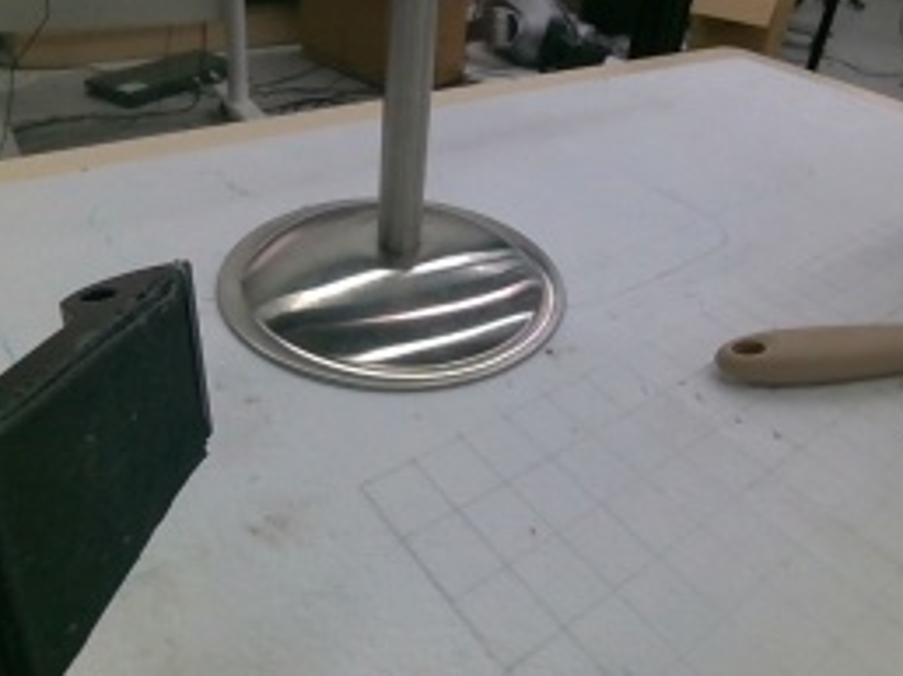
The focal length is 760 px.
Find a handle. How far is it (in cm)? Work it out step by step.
Pixel: (824, 352)
Edge pixels: (826, 326), (829, 382)
Size in pixels = √((829 - 826)² + (382 - 326)²) = 56 px
True size ≈ 2.2 cm
Depth = focal length · true size / size in pixels = 760 · 2.2 / 56 = 29.9 cm
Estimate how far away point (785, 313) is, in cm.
35.1
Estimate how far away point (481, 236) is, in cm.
37.0
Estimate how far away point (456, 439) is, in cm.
26.0
